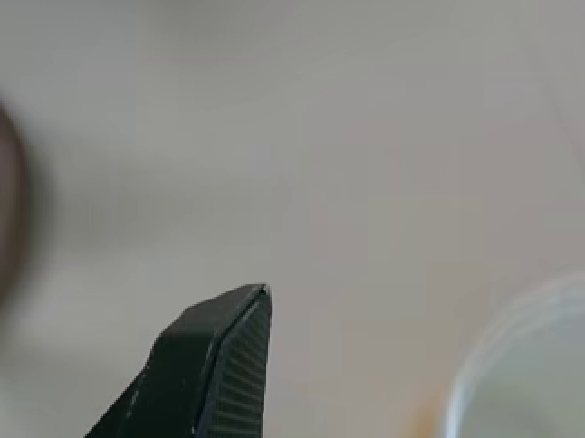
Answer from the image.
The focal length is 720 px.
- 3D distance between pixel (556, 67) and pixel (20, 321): 210 millimeters
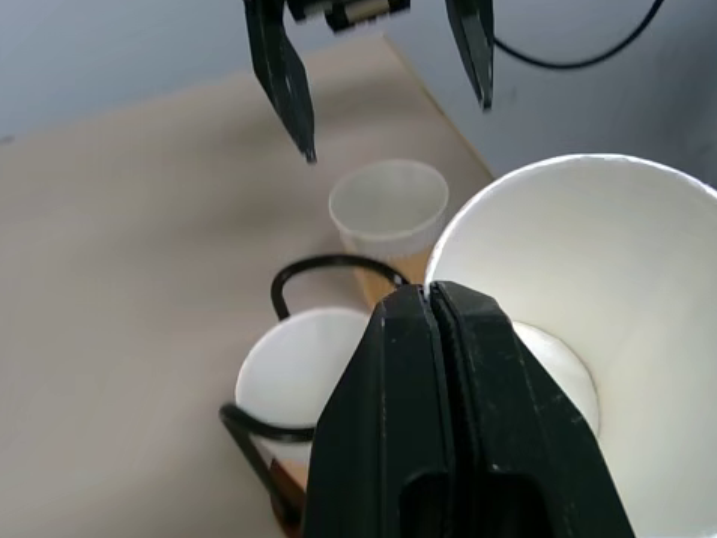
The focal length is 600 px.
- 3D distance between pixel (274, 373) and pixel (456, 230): 168 millimeters
